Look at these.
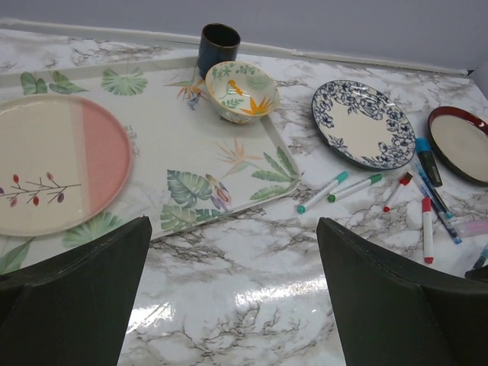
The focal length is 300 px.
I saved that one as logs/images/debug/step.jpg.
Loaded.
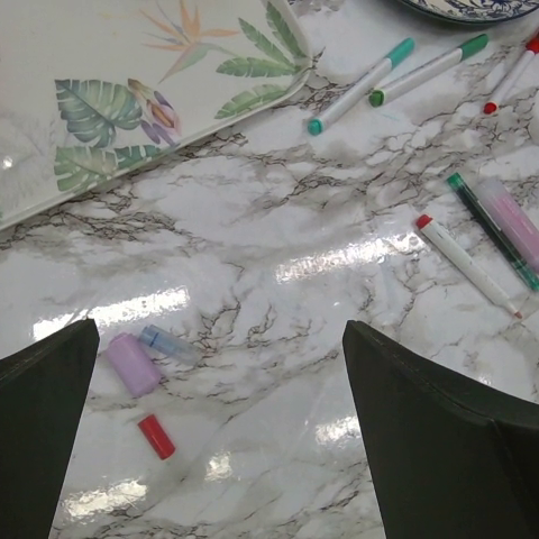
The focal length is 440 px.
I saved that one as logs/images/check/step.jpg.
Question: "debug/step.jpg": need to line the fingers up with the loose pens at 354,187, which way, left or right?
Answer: Right

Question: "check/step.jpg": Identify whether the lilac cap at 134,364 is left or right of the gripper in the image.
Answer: Left

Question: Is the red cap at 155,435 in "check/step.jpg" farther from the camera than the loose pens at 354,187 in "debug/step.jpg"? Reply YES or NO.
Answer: NO

